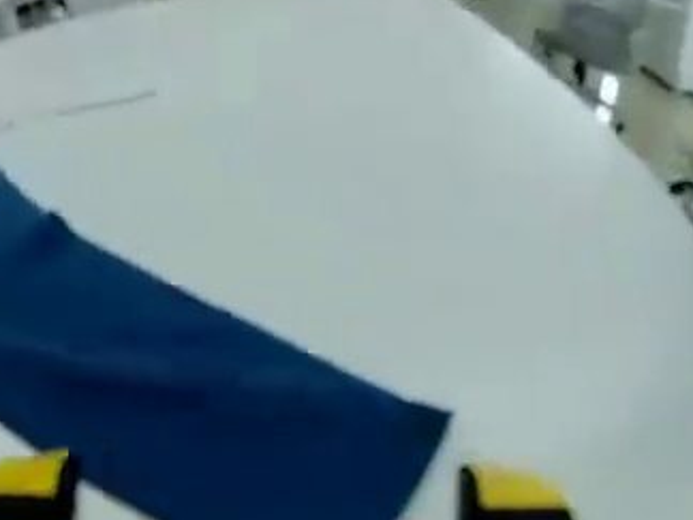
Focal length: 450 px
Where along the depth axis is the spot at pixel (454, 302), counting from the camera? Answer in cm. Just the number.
21.5
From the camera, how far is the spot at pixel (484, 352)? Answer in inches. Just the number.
7.7
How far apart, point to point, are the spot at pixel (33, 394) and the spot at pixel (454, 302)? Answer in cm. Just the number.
20.5
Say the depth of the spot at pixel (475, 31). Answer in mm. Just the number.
581
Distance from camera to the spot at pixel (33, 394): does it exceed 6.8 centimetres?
Yep.
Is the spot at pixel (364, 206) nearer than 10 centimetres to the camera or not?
Nope.
